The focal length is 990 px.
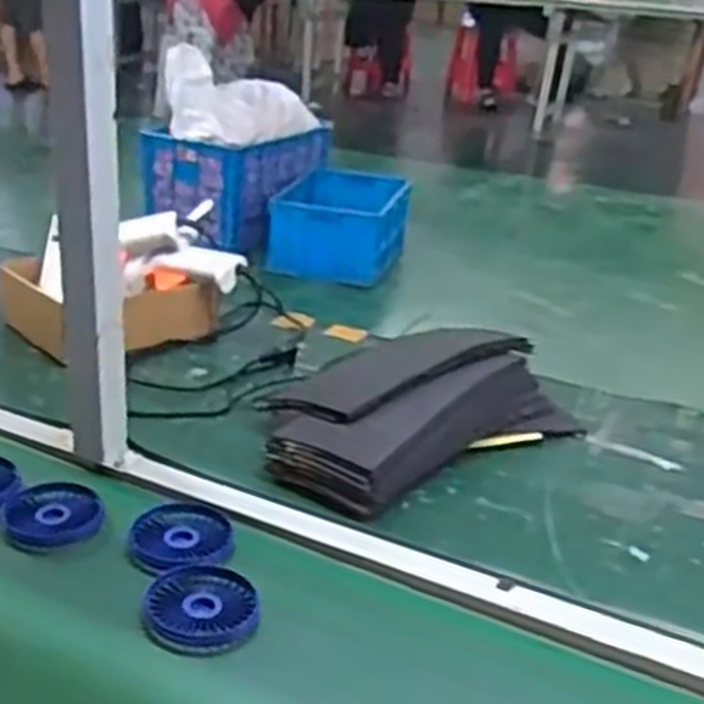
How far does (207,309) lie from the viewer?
1195mm

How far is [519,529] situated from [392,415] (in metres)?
0.151

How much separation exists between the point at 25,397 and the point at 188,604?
1.338ft

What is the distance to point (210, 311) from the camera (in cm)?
119.7

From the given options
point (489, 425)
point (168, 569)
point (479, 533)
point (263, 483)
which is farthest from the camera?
point (489, 425)

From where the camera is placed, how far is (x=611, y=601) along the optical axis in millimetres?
777

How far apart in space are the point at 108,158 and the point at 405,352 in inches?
14.75

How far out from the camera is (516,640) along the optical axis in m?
0.740

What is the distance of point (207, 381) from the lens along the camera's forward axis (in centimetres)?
109.9

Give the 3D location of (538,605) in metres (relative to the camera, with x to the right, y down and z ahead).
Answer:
(0.142, 0.198, 0.768)

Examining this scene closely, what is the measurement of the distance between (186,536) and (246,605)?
0.104m

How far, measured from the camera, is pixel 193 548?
800 millimetres

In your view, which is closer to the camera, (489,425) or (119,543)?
(119,543)

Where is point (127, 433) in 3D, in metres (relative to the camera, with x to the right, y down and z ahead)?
(-0.216, 0.078, 0.927)

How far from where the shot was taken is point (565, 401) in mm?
1094

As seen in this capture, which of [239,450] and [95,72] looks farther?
[239,450]

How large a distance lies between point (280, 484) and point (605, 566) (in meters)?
0.290

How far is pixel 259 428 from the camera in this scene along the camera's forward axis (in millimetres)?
996

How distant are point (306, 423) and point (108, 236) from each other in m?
0.242

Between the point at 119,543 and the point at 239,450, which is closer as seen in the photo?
the point at 119,543

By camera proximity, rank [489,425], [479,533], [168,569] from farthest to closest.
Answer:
[489,425], [479,533], [168,569]

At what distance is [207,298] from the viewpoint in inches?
46.84

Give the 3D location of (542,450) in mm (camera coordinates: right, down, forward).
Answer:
(181, 99, 982)
